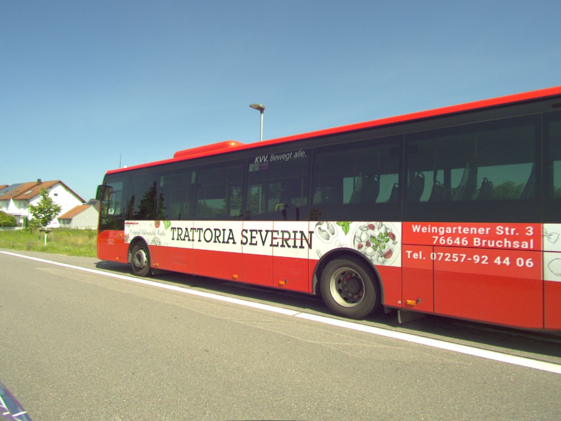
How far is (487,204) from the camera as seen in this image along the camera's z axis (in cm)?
422

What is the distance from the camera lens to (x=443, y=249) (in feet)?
14.8

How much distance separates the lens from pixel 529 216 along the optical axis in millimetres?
3993

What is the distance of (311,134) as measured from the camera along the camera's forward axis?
590 cm

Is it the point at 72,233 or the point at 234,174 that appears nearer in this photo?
the point at 234,174

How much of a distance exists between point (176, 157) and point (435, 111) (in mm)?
6176

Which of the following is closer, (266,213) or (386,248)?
(386,248)

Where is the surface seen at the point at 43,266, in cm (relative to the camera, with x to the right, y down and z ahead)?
(-763, 174, 1097)

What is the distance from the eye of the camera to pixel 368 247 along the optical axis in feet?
16.8

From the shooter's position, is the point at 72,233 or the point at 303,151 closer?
the point at 303,151

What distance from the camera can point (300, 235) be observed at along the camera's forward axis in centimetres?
585

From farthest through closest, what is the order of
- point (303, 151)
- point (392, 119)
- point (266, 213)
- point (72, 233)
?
point (72, 233)
point (266, 213)
point (303, 151)
point (392, 119)

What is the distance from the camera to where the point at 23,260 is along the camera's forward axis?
41.6ft

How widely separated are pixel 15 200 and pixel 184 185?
264 feet

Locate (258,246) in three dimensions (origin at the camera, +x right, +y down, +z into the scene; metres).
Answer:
(-0.41, 0.64, 6.42)

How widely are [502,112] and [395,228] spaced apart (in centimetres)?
183

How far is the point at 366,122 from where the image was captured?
536 centimetres

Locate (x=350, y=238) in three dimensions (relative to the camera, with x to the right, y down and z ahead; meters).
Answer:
(1.04, 0.41, 5.29)

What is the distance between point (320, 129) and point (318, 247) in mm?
1920

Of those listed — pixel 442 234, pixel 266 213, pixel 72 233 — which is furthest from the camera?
pixel 72 233

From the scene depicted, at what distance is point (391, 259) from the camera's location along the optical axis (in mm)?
4845

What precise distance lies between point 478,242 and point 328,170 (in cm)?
423

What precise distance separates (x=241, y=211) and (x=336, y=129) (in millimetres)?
2404
